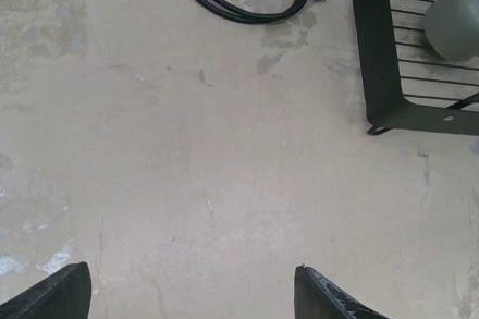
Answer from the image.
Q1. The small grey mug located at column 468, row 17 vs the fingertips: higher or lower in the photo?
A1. higher

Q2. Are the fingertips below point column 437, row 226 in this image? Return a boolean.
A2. true

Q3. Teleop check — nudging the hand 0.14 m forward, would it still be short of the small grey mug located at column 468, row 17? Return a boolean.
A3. true

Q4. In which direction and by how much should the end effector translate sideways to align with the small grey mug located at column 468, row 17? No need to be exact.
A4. 9 in to the right

